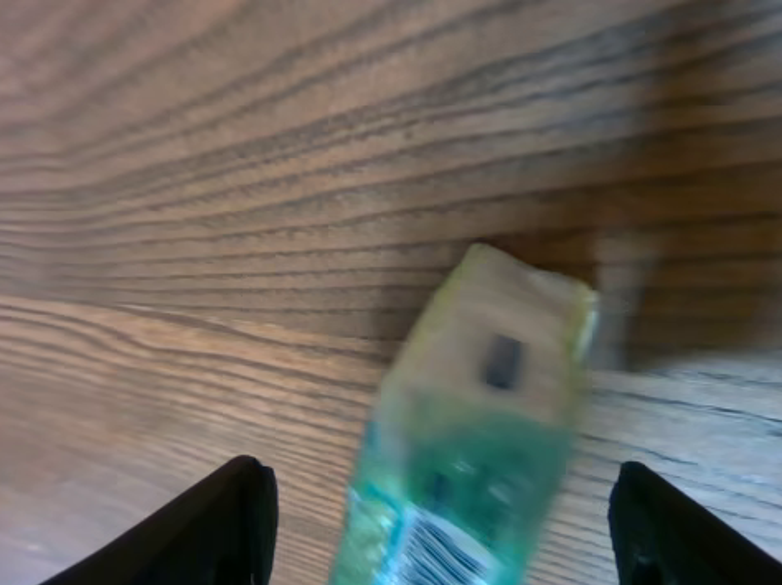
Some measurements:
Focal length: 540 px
**Question:** displacement to the green packet at pixel [467, 437], fingertip origin, gripper axes
**Answer:** 0.6 cm right, then 1.0 cm up, then 0.2 cm forward

